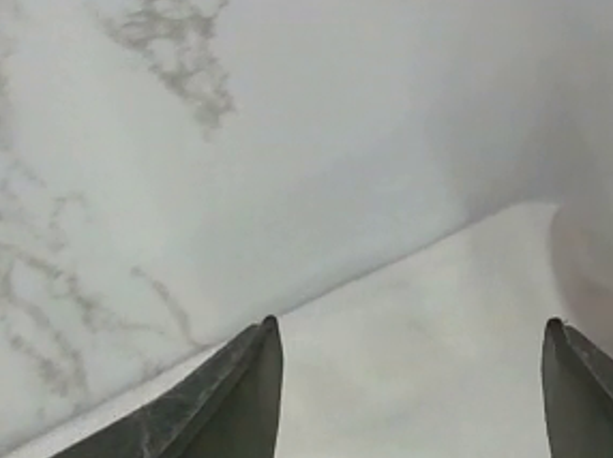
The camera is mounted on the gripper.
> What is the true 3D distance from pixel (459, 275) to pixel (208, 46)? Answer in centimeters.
9.5 centimetres
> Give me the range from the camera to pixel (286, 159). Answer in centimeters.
23.1 centimetres
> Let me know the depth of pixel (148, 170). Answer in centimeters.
24.8 centimetres
